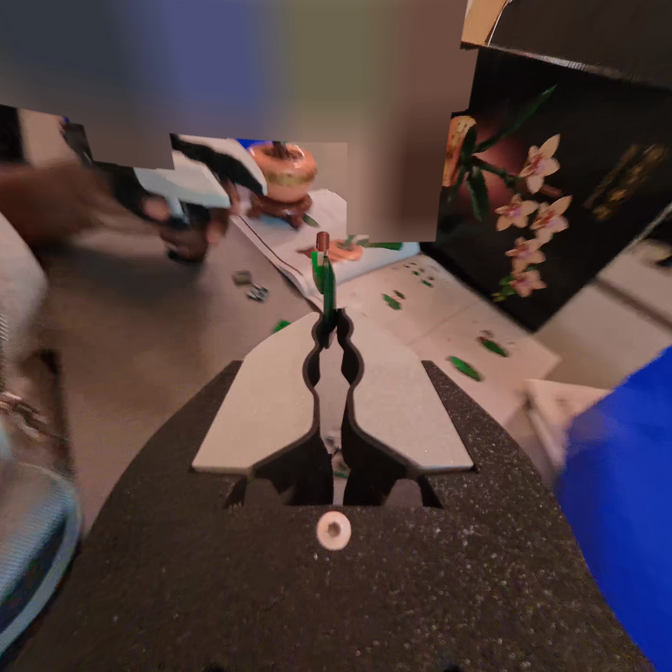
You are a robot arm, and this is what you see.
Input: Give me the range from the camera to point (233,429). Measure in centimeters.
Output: roughly 7.2 centimeters
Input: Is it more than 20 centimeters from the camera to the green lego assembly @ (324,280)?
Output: no
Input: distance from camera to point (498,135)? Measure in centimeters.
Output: roughly 25.9 centimeters
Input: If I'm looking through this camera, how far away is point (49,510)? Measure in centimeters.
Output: roughly 14.6 centimeters
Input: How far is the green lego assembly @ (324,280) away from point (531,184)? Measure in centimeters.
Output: roughly 24.2 centimeters
